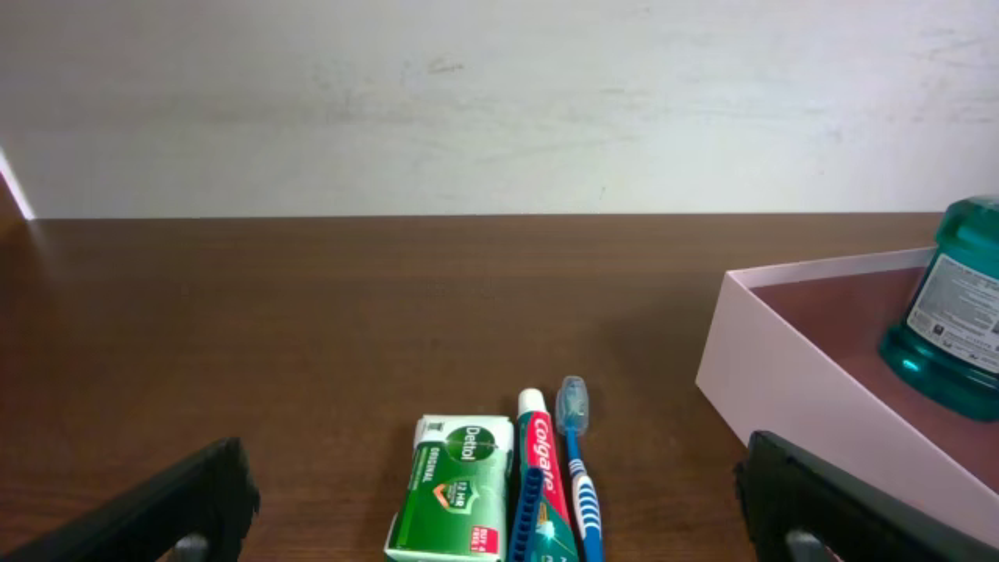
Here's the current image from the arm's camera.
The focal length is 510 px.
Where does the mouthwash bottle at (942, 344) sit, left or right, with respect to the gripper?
right
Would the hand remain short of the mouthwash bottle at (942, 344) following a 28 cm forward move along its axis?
No.
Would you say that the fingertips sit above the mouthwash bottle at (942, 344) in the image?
No.
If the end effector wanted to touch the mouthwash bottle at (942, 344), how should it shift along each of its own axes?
28.9 cm to the right, 10.9 cm down, 20.7 cm forward.
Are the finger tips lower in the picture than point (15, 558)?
No.
